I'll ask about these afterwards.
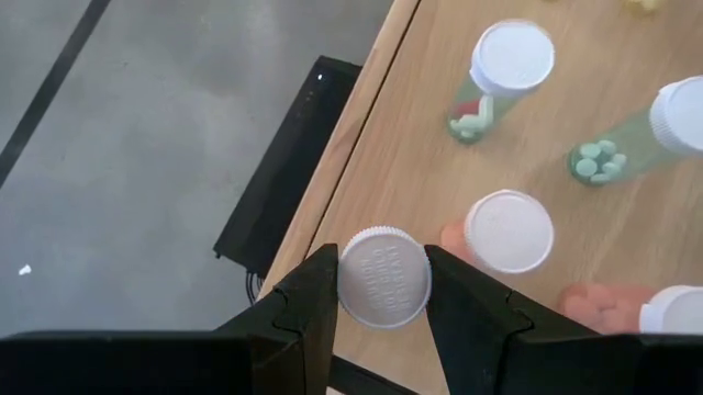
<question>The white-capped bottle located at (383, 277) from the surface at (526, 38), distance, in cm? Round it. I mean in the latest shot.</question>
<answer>about 9 cm</answer>
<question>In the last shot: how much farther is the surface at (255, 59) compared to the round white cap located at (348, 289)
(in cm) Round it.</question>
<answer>about 113 cm</answer>
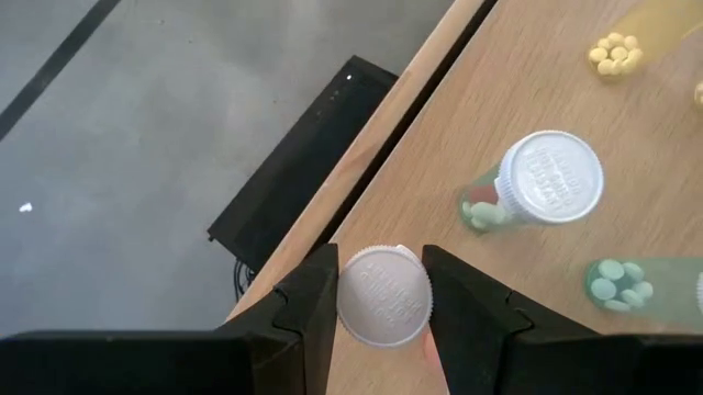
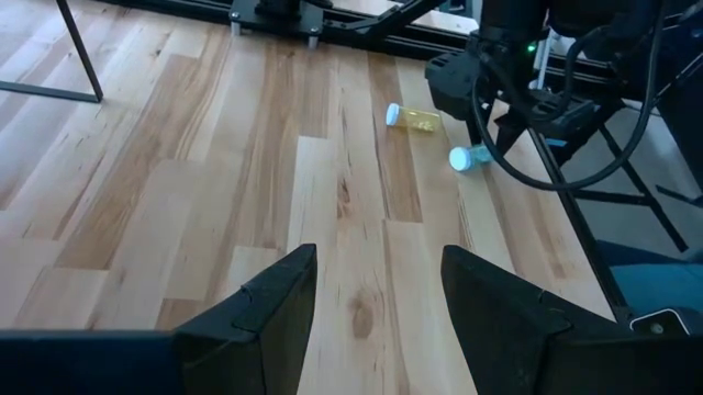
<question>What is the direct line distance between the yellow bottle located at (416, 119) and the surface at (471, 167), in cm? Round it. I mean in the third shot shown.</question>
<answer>about 9 cm</answer>
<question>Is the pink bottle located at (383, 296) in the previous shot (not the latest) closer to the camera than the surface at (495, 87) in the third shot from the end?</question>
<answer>yes</answer>
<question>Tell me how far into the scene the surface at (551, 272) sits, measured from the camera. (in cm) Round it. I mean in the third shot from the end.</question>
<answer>about 16 cm</answer>
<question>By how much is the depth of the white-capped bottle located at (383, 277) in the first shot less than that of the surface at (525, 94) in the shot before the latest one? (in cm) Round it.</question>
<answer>6 cm</answer>
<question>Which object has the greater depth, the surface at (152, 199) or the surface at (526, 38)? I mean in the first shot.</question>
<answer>the surface at (152, 199)</answer>
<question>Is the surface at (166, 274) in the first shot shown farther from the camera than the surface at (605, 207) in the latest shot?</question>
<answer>no</answer>
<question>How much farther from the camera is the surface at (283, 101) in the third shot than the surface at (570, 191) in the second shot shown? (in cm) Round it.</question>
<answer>33 cm</answer>
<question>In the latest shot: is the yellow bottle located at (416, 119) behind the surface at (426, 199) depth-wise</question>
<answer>yes</answer>
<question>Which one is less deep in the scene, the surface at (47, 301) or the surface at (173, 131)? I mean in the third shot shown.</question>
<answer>the surface at (47, 301)</answer>
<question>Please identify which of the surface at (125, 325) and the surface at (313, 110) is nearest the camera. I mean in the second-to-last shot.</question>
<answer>the surface at (313, 110)</answer>
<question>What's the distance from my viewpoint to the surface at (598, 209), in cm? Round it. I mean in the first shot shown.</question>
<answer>about 16 cm</answer>
